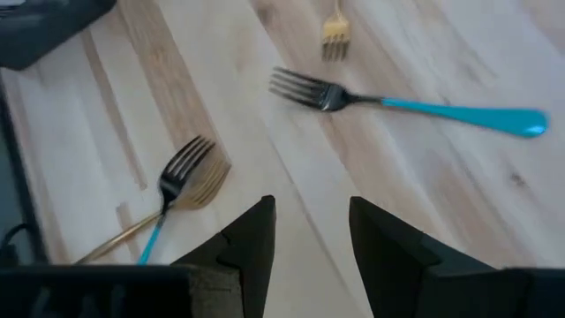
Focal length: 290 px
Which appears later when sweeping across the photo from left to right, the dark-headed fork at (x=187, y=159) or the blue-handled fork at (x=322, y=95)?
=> the blue-handled fork
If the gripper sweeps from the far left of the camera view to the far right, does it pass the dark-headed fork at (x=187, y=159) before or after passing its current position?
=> before
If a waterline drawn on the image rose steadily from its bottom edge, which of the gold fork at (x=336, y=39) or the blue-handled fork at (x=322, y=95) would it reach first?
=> the blue-handled fork
